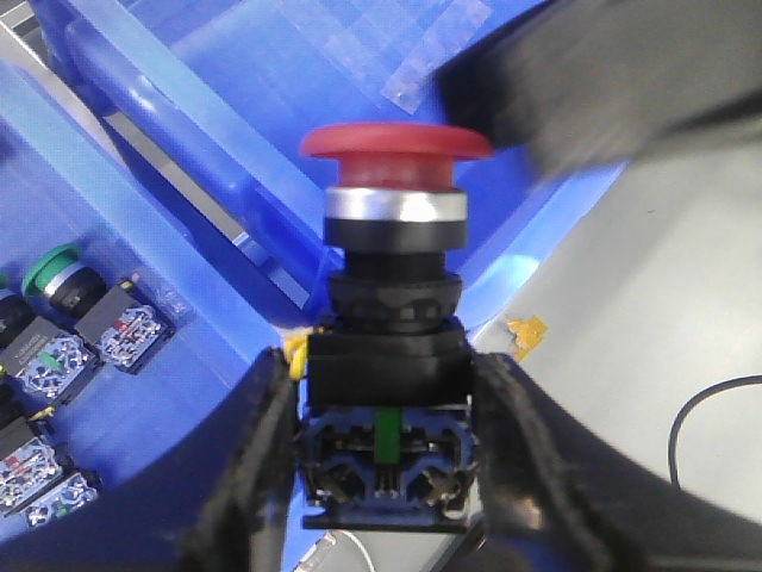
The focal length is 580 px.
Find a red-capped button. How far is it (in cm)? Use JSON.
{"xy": [387, 155], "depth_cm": 10.7}
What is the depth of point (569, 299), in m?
1.30
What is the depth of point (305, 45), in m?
0.44
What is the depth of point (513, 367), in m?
0.11
